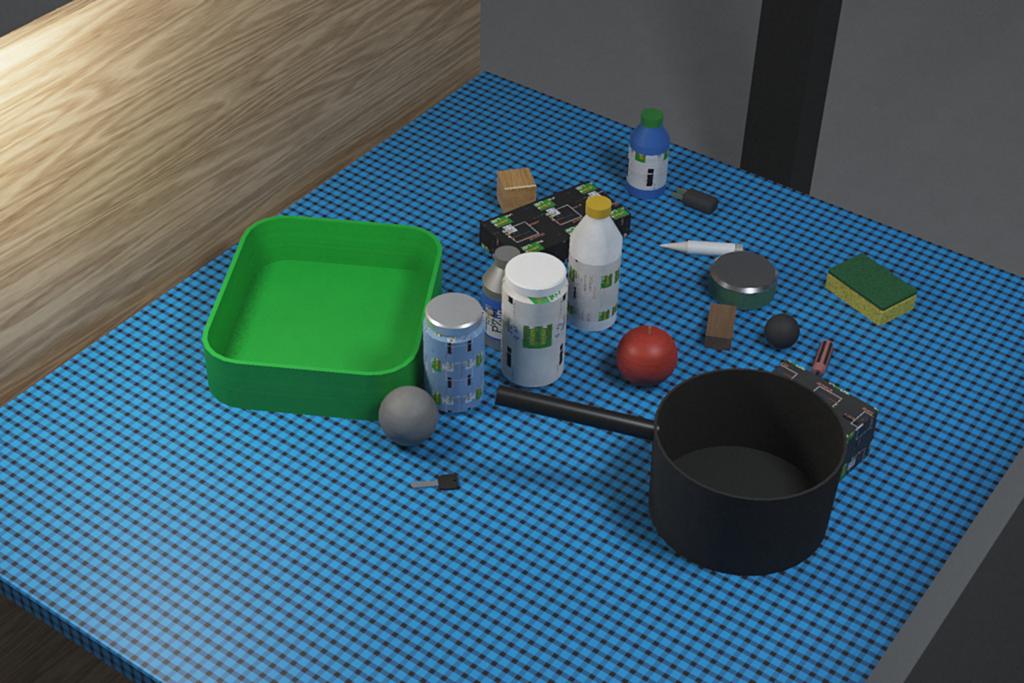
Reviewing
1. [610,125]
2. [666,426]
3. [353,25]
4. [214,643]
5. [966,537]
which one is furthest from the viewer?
[610,125]

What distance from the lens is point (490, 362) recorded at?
75.42 inches

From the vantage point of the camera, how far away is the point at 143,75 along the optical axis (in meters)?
1.84

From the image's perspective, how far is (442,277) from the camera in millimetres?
1988

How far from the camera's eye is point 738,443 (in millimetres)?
1805

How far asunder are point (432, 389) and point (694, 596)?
39.3 centimetres

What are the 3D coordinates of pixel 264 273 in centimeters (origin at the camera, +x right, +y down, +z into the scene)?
(-31.4, -8.6, 203.4)

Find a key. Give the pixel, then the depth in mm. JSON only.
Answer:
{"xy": [441, 482], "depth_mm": 1756}

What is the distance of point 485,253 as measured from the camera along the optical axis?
81.98 inches

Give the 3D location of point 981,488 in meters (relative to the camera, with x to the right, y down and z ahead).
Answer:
(0.518, 0.162, 1.771)

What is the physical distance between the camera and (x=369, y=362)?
190.6 centimetres

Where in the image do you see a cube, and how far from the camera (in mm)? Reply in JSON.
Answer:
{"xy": [515, 189], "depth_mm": 2123}

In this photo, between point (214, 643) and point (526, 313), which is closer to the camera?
point (214, 643)

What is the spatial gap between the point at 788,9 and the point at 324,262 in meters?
1.52

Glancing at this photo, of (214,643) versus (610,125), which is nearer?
(214,643)

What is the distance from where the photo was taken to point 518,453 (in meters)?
1.80

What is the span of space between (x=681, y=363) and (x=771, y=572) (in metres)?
0.34

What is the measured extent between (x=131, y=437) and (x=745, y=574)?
69.7 cm

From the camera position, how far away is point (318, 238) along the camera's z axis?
203.0 centimetres
